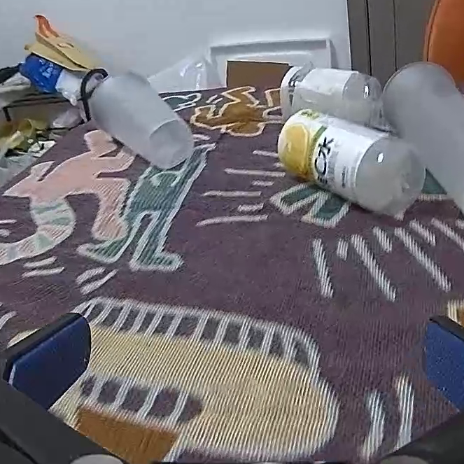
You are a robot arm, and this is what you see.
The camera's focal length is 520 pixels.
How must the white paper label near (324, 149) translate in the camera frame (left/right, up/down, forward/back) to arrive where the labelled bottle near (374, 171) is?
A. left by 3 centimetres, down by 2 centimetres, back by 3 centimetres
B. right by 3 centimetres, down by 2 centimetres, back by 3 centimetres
B. right by 3 centimetres, down by 2 centimetres, back by 3 centimetres
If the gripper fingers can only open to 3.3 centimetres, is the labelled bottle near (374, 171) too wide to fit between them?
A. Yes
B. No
A. Yes
